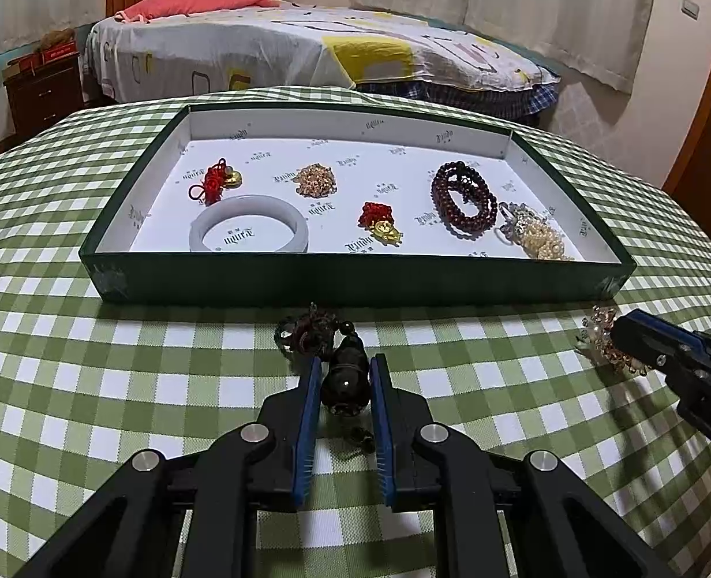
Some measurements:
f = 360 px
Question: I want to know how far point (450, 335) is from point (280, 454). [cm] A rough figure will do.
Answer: 12 cm

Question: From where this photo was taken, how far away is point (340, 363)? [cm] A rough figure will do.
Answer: 12 cm

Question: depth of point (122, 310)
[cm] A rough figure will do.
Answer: 16 cm

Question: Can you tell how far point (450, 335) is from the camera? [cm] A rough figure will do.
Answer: 18 cm

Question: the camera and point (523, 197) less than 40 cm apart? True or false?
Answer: true

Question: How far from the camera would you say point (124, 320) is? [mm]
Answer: 152 mm

